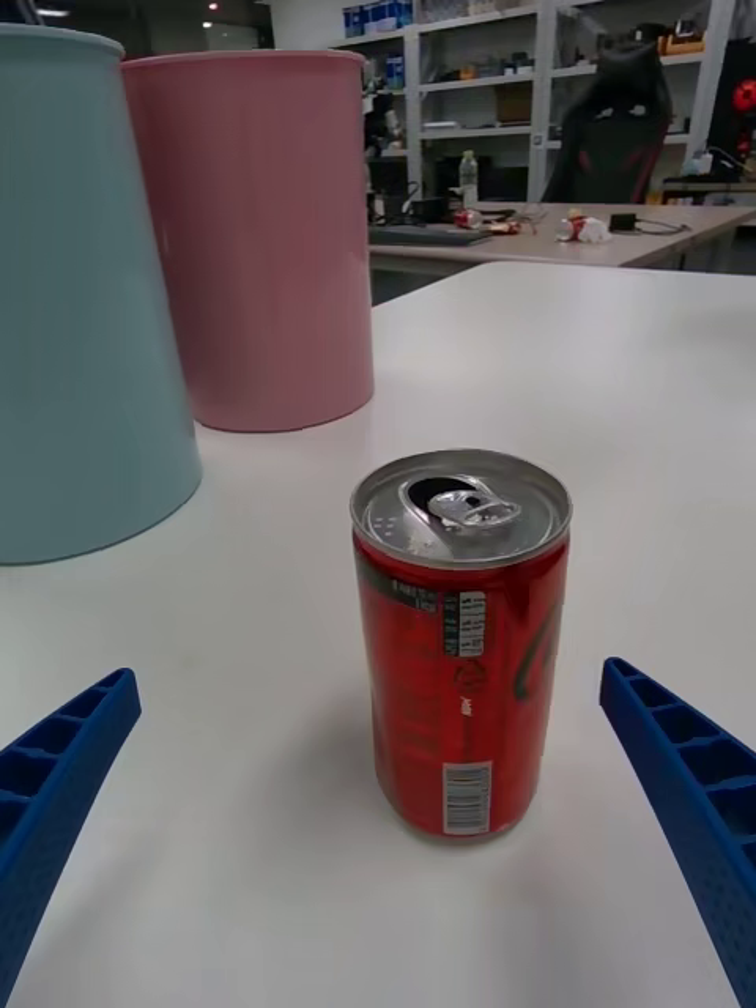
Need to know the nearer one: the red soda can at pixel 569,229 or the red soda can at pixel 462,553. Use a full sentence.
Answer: The nearer to the camera, of the red soda can at pixel 569,229 and the red soda can at pixel 462,553, is the red soda can at pixel 462,553.
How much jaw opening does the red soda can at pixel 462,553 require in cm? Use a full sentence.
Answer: The real width of the red soda can at pixel 462,553 is roughly 4.7 cm.
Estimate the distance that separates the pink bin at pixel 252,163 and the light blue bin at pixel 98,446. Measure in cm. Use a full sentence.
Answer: The actual distance between the pink bin at pixel 252,163 and the light blue bin at pixel 98,446 is close to 18.4 cm.
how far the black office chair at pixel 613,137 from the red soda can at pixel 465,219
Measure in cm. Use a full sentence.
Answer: The actual distance between the black office chair at pixel 613,137 and the red soda can at pixel 465,219 is close to 126.3 cm.
